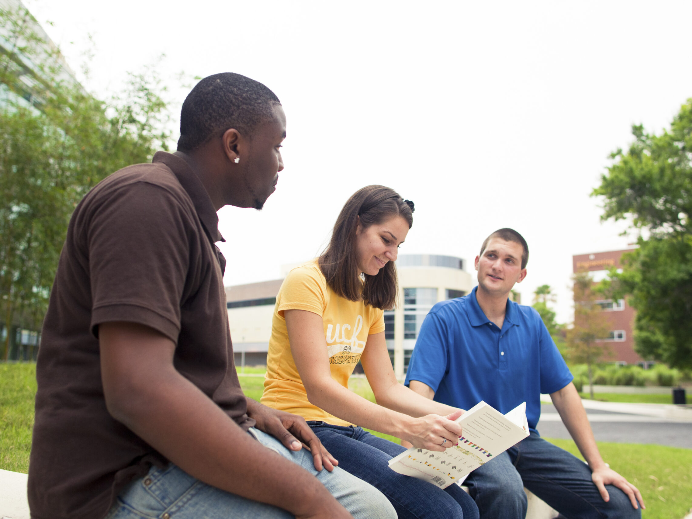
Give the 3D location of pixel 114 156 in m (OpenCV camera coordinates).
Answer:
(-4.61, -2.05, 10.56)

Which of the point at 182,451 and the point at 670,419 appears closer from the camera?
the point at 182,451

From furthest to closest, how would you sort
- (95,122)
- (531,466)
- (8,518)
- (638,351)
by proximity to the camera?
1. (638,351)
2. (95,122)
3. (531,466)
4. (8,518)

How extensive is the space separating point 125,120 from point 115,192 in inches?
433

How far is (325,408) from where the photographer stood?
2.02 m

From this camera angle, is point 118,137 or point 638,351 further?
point 638,351

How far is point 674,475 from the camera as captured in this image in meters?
6.56

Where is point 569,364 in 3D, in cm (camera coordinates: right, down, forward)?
(1370, 644, 3263)

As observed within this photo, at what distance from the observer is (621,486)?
107 inches

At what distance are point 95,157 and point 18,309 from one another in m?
4.41

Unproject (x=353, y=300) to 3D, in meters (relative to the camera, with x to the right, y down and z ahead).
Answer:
(0.03, 0.19, 2.43)

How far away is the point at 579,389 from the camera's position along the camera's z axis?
104 feet

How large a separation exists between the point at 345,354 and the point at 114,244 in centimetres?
153

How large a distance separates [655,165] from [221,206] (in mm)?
21448

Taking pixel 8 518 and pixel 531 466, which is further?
pixel 531 466

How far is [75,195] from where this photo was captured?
10.4 meters

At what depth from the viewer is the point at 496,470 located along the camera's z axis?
2484 millimetres

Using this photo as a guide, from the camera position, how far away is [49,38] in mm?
15018

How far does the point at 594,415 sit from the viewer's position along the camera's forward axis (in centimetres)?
1815

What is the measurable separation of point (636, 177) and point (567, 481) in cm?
1956

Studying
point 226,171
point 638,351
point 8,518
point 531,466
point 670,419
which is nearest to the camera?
point 226,171

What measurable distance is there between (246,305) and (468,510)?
28.9 meters

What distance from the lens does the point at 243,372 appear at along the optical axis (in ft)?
22.4
